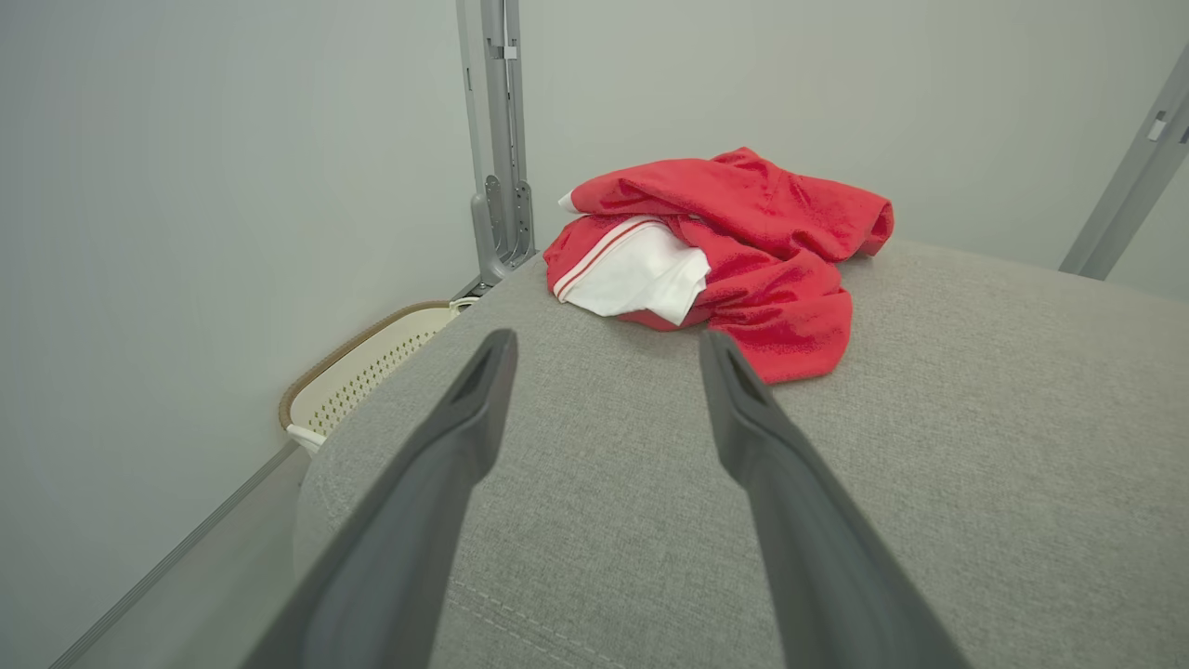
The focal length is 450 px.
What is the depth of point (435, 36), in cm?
69.3
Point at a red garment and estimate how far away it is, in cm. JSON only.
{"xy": [777, 224], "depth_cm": 32.8}
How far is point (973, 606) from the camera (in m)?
0.179
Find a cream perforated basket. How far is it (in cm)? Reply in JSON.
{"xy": [336, 384], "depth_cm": 62.5}
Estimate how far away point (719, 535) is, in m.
0.207
